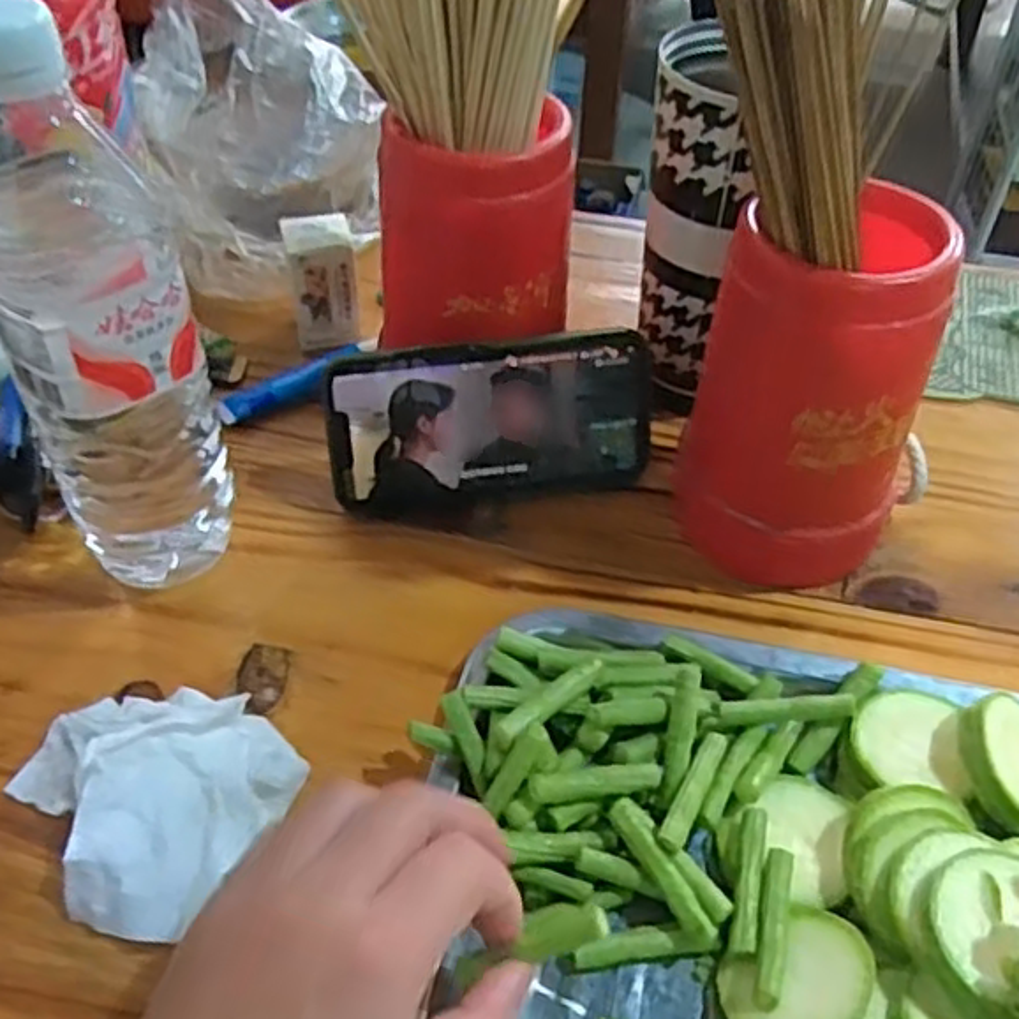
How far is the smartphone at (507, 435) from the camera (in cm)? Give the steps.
Edges: (327, 441), (650, 409)
Real span parallel to the image plane ≈ 14.8 cm
Apparent span = √((650 − 327)² + (441 − 409)²) = 325 px
Focal length ≈ 1000 px
Depth = focal length × real span / apparent span = 1000 × 14.8 / 325 = 45.5 cm
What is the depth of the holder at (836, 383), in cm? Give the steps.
Edges: (869, 179), (766, 587)
Real span parallel to the image plane ≈ 17.3 cm
Apparent span = √((869 − 766)² + (587 − 179)²) = 421 px
Depth = focal length × real span / apparent span = 1000 × 17.3 / 421 = 41.1 cm
